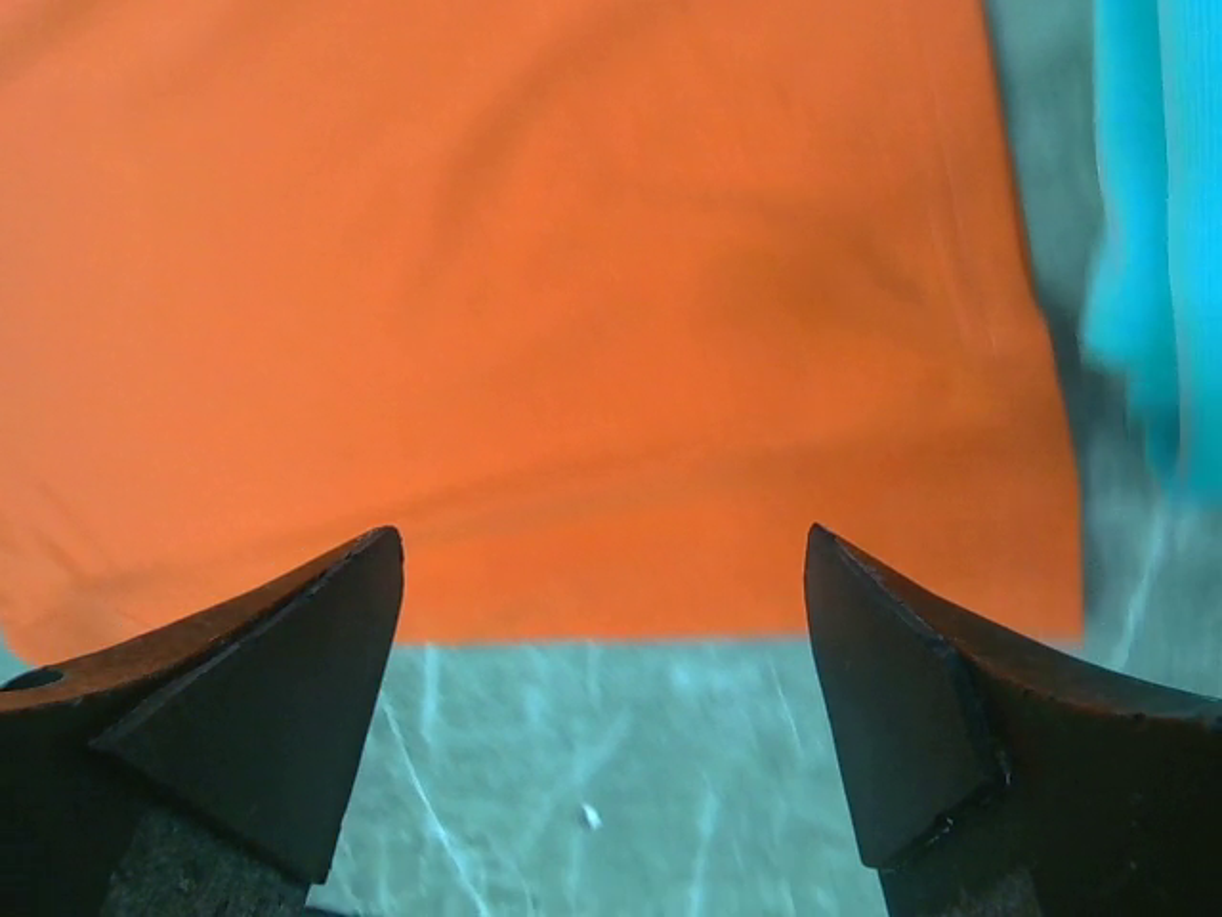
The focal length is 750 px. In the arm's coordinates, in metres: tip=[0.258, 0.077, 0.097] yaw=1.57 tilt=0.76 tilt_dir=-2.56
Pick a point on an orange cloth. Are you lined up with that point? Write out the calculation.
Orange cloth: pixel (600, 295)
Going straight down, the gripper lands at: (750, 447)
Gap right in the picture ≈ -0.051 m
Gap up in the picture ≈ 0.044 m
Picture right, in the arm's axes = (cos(yaw), sin(yaw)) = (cos(1.57), sin(1.57)) = (0.001, 1.000)
Picture up, in the arm's axes = (-sin(yaw), cos(yaw)) = (-1.000, 0.001)
Move = gap right × picture right + gap up × picture up = -0.051 × (0.001, 1.000) + 0.044 × (-1.000, 0.001) = (-0.044, -0.051) m
Target = tip + move = (0.258, 0.077) + (-0.044, -0.051) = (0.214, 0.026) m
Distance to move = √((-0.044)² + (-0.051)²) = 0.067 m
Lined up (within 0.02 m)? 0.067 ≥ 0.02, so no
